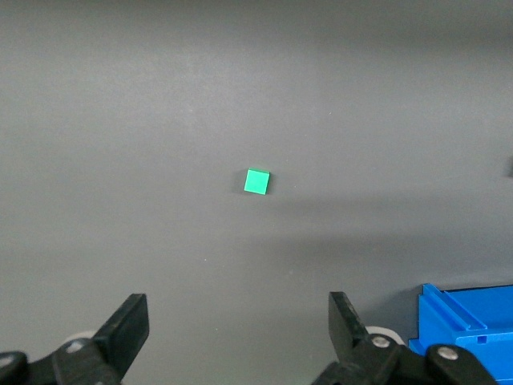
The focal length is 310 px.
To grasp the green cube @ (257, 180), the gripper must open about 3.7 cm.
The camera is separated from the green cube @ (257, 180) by 52.8 cm.
